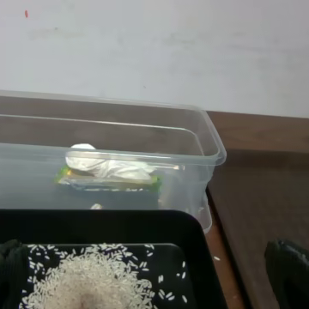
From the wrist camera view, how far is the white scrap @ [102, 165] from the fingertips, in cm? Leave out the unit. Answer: 17.7
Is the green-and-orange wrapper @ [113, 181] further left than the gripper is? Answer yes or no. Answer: yes
